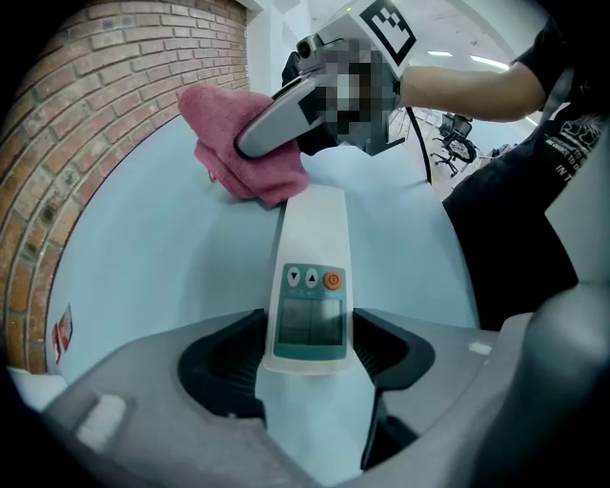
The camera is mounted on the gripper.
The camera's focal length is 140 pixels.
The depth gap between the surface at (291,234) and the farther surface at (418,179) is 0.096 metres.
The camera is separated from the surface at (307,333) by 0.082 metres.
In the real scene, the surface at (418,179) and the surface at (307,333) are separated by 0.303 metres, point to point.
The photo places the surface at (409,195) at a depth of 0.189 metres.
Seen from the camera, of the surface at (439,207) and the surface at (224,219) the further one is the surface at (439,207).
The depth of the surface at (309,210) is 0.135 metres.
